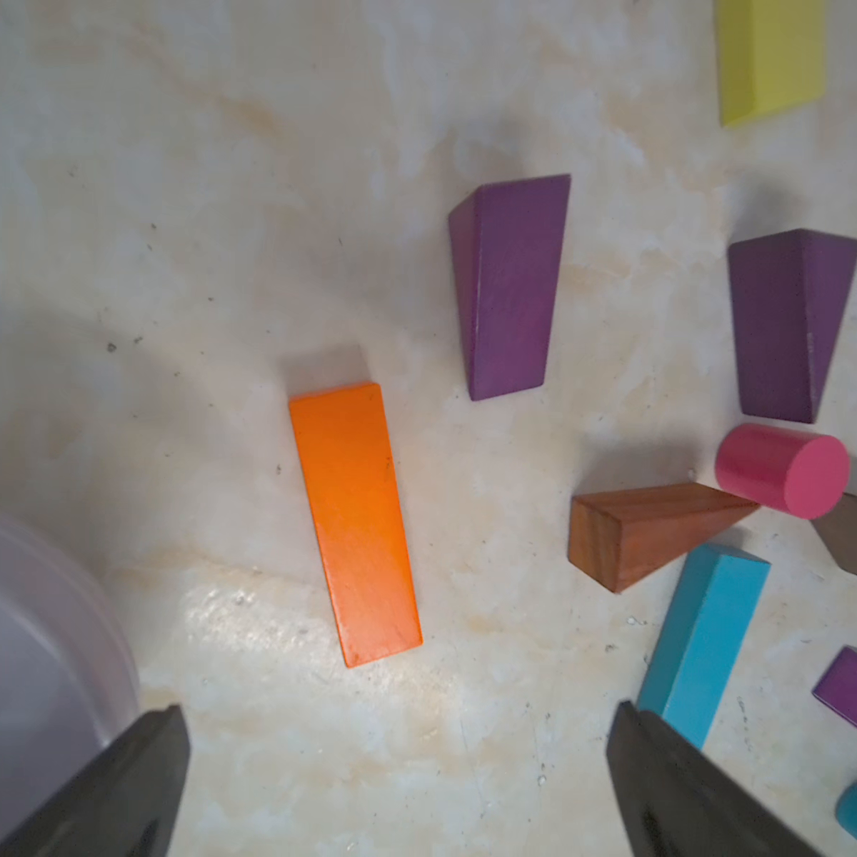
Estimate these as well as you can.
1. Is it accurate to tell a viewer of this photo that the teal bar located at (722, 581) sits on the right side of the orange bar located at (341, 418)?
yes
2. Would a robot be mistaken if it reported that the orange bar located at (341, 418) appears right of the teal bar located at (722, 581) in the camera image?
yes
